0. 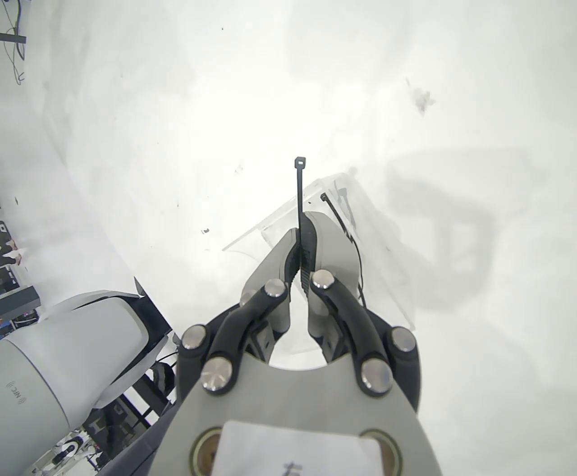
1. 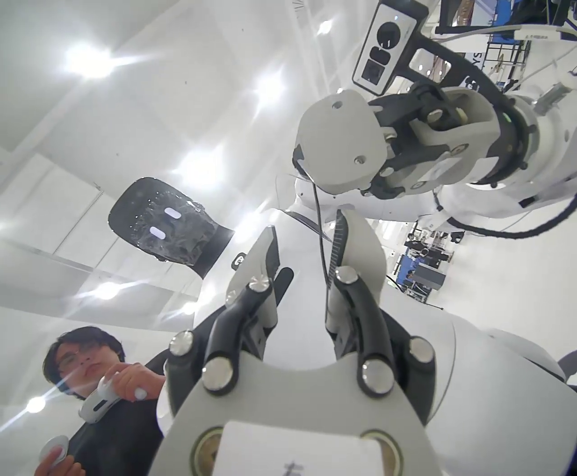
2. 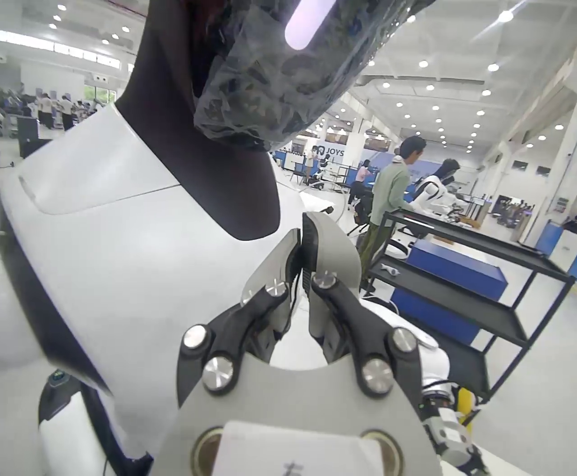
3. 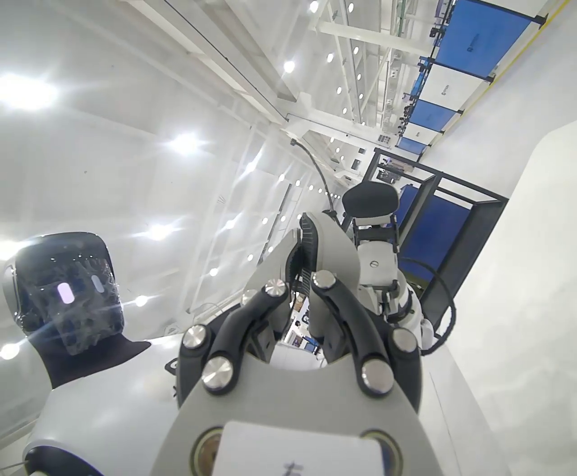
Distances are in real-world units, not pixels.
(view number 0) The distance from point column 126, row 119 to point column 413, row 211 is 288 millimetres.
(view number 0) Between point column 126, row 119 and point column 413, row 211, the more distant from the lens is point column 126, row 119.
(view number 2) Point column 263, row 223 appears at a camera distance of 221 millimetres.
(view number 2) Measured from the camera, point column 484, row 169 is 5380 millimetres away.
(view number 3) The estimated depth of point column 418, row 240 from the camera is 1552 millimetres.
